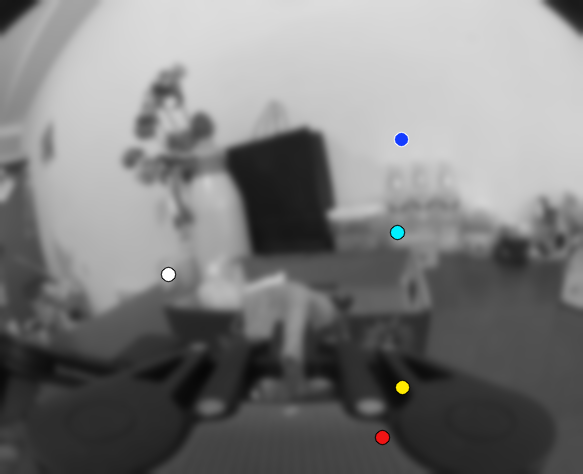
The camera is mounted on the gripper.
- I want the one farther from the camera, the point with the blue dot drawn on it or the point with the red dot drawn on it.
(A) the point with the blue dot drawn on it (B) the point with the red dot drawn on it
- (A)
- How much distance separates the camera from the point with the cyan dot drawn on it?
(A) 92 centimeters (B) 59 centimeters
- (B)
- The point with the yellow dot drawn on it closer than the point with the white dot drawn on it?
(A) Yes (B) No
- (A)
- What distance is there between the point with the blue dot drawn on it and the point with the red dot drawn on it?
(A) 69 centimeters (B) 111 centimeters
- (A)
